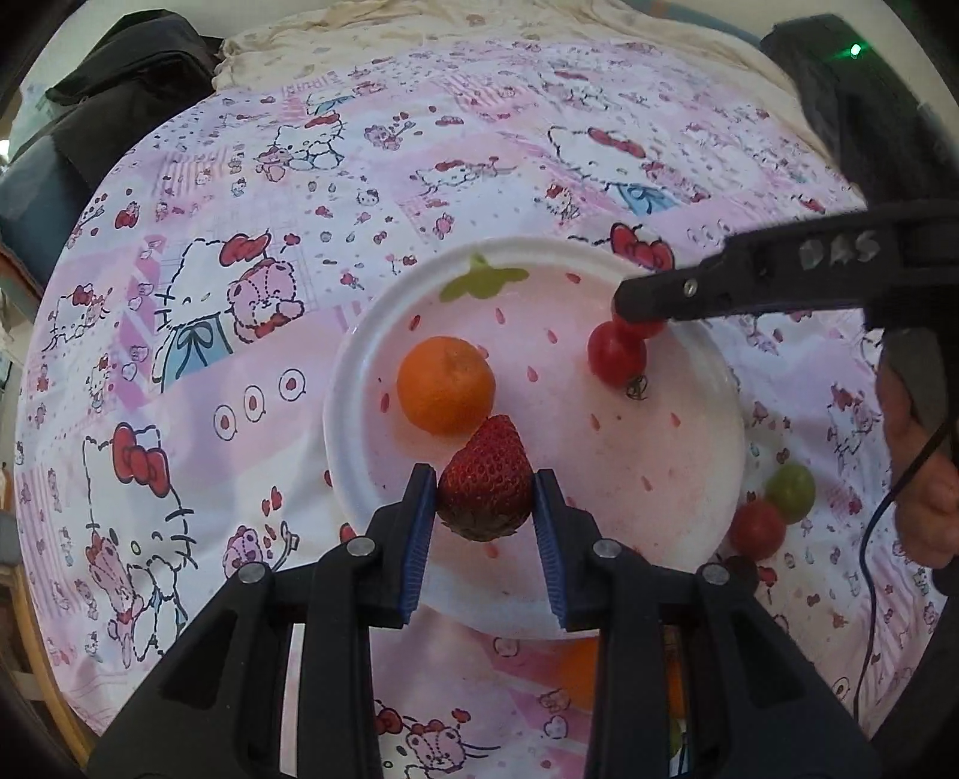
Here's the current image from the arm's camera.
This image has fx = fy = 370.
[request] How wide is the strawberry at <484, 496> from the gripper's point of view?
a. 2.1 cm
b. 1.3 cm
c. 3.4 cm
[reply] c
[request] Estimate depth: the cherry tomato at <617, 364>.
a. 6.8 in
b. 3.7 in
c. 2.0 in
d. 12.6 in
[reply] a
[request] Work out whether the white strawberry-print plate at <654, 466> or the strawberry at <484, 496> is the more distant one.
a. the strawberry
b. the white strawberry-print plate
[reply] b
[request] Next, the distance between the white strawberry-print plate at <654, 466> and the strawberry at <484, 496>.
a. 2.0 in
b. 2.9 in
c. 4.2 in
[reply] c
